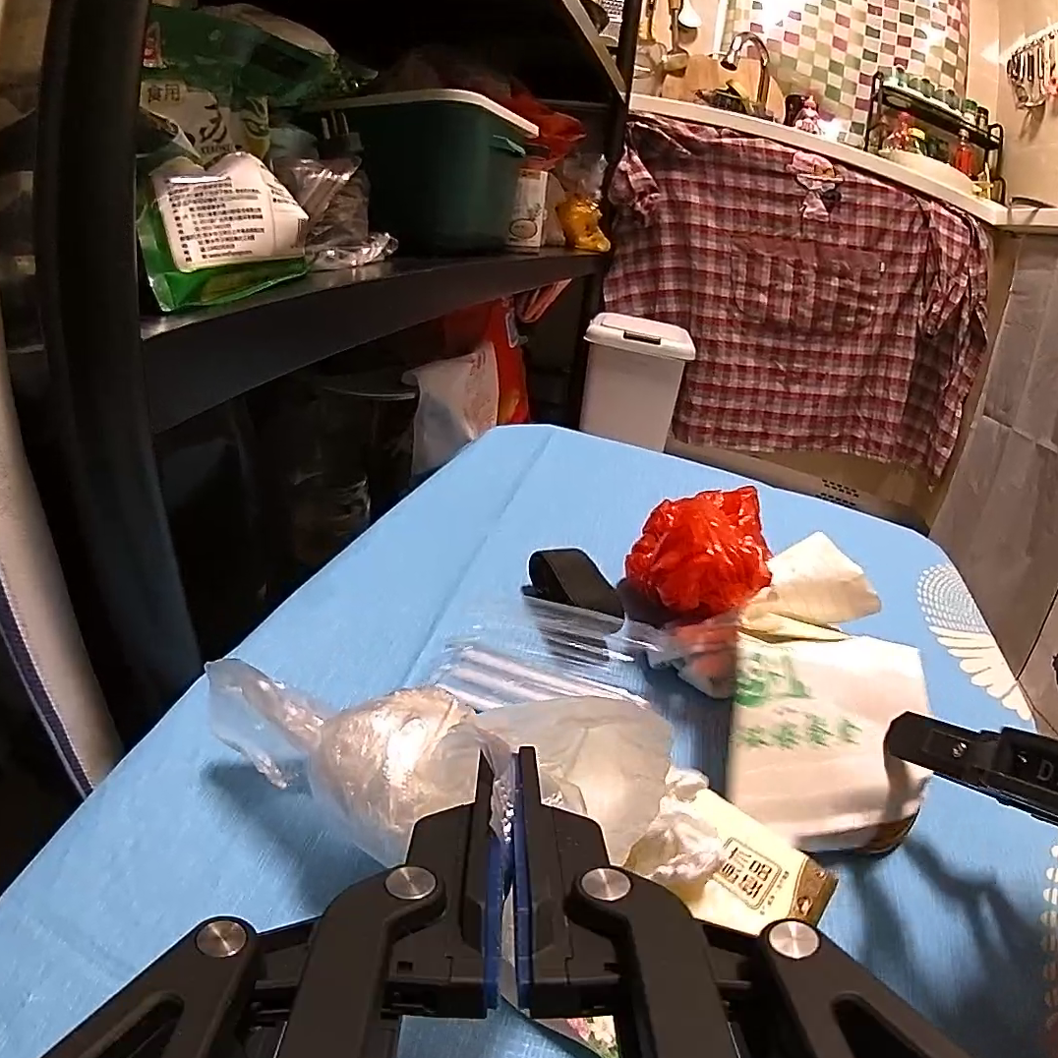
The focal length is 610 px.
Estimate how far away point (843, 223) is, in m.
0.868
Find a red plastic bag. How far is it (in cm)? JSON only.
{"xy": [702, 559], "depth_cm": 26.6}
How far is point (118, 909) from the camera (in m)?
0.161
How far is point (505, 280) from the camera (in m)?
0.552
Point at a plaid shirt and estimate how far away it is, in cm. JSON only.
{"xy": [839, 328], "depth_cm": 98.9}
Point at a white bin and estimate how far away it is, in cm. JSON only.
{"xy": [636, 355], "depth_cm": 95.5}
